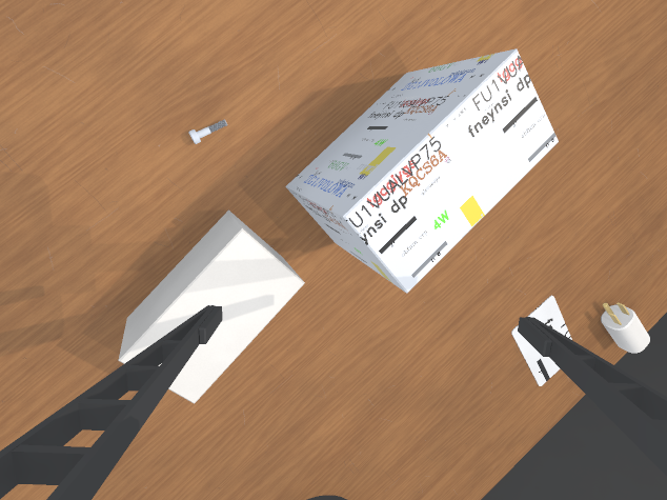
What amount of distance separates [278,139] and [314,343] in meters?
0.147

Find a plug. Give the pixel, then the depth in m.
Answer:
(625,327), 0.394 m

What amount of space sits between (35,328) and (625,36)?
1.534ft

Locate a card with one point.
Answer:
(529,354)

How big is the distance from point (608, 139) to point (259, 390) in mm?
355

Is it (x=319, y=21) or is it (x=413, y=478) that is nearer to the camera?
(x=319, y=21)

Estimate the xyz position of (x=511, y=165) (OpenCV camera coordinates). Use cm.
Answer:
(8.7, -4.1, 20.1)

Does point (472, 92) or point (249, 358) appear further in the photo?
point (249, 358)

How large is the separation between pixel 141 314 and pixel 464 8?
0.280m

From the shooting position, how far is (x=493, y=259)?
0.344 m

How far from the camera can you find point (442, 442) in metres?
0.382

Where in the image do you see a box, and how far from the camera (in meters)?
(219, 281), 0.210 meters

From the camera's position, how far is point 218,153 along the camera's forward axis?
24.2 cm

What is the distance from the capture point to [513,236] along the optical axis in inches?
13.57

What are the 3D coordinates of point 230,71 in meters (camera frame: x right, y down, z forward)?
(-0.058, -0.101, 0.232)

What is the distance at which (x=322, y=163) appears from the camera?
0.808ft

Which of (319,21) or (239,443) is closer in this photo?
(319,21)

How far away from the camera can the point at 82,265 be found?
23.2cm

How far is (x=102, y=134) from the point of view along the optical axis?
218 mm

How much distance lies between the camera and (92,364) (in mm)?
249

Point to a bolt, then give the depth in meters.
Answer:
[206,131], 0.231 meters
